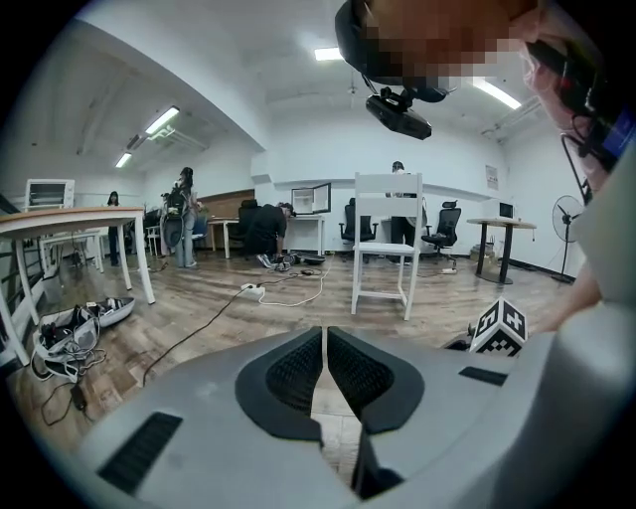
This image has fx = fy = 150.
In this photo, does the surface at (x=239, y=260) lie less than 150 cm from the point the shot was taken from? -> no
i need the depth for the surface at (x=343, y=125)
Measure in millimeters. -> 2368 mm
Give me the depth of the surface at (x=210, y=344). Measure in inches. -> 21.9 in
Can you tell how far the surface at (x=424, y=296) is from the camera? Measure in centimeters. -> 109.7 cm
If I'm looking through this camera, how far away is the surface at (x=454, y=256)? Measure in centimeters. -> 266.2 cm
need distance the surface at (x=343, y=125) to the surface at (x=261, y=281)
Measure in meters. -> 3.082 m
